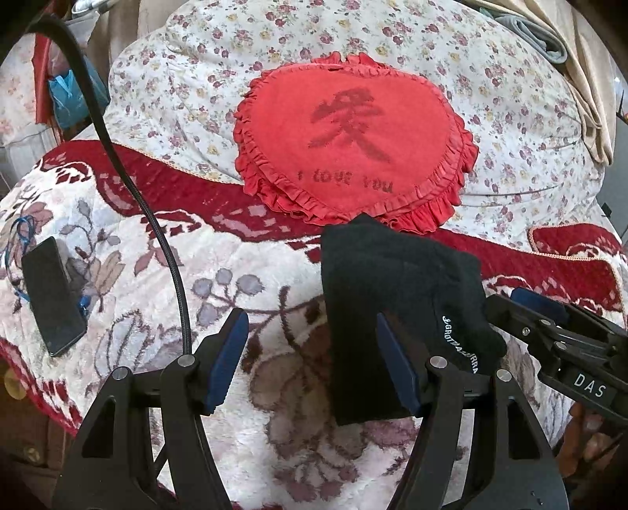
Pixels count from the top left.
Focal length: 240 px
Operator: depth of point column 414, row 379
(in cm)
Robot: around 7 cm
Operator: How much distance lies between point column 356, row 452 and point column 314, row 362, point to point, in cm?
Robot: around 9 cm
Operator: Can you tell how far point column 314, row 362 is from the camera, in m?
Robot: around 0.19 m
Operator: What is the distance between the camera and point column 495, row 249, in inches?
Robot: around 13 in
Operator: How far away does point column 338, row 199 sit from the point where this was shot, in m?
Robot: around 0.32 m
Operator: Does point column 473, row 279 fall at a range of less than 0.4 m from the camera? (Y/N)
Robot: Y
